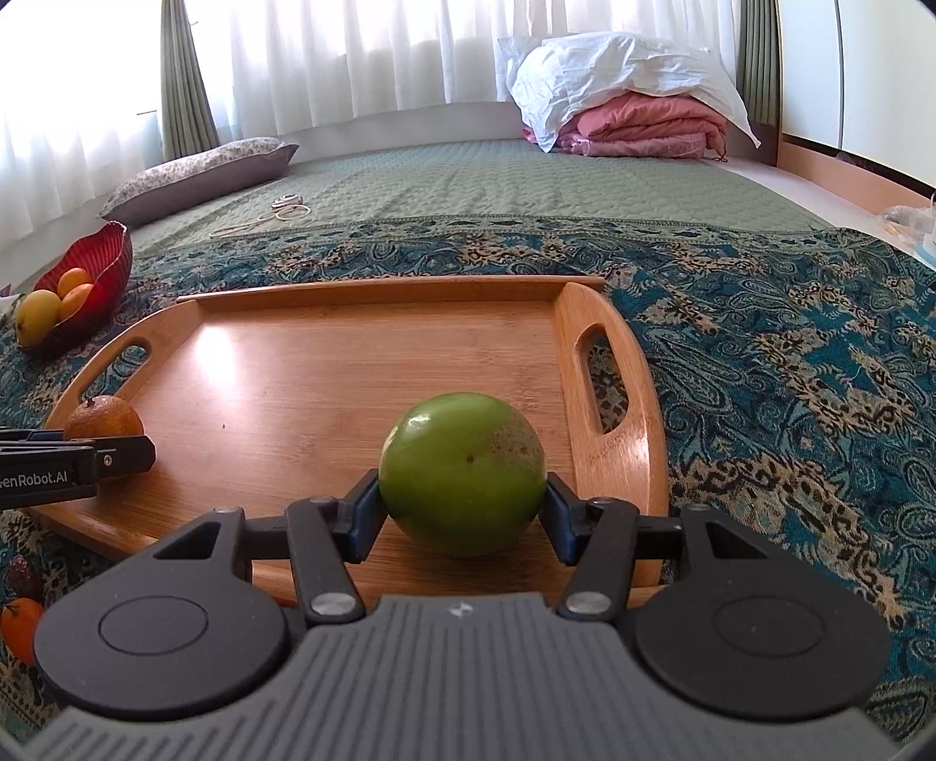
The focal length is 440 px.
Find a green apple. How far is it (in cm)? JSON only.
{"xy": [464, 472], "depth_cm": 11.3}
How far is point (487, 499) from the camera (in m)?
0.112
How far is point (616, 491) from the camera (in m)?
0.158
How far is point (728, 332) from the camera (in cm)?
28.3
